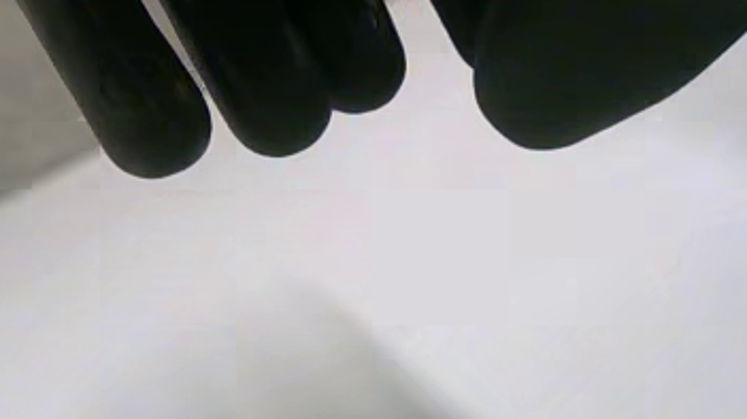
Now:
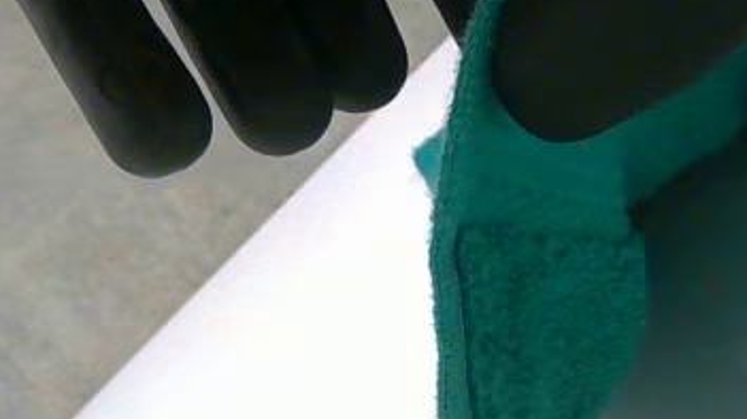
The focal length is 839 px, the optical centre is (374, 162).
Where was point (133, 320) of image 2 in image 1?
out of view
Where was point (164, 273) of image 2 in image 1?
out of view
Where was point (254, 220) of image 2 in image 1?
out of view
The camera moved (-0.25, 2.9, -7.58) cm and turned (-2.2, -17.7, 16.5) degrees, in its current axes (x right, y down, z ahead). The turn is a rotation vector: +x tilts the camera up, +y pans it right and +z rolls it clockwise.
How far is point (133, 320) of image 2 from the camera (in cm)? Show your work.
In image 1: out of view, so can't triangulate
Depth: about 66.8 cm
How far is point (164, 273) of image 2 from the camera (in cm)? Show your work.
In image 1: out of view, so can't triangulate
Depth: about 66.9 cm
